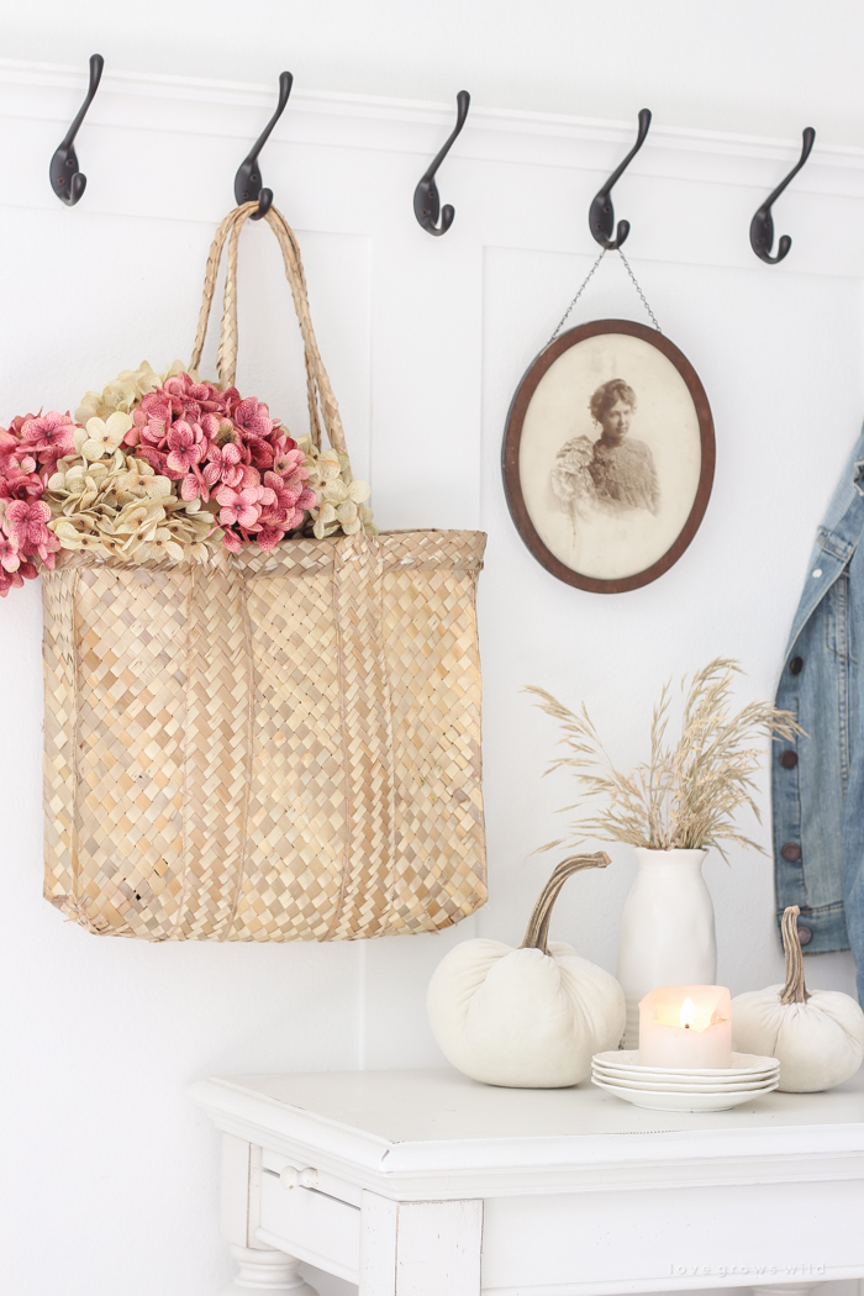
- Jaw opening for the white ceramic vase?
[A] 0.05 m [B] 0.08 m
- B
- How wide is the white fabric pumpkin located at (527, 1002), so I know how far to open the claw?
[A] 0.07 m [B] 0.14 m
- B
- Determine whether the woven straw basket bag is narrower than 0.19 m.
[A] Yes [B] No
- B
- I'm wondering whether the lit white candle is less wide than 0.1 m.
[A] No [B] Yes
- B
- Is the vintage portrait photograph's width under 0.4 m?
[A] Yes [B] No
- A
